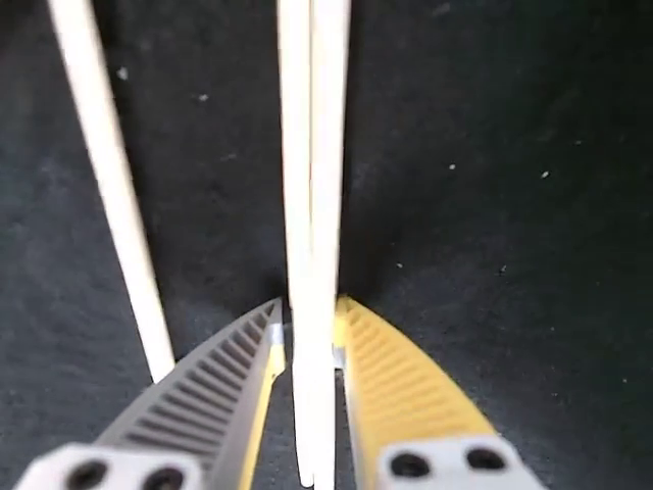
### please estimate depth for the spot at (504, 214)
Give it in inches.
~4.3 in

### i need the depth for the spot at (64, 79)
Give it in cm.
~9.0 cm

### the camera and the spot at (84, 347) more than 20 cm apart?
Nope

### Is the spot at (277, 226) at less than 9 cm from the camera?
Nope

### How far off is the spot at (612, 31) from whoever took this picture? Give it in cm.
~9.0 cm

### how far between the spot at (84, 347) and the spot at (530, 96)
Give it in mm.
~123 mm

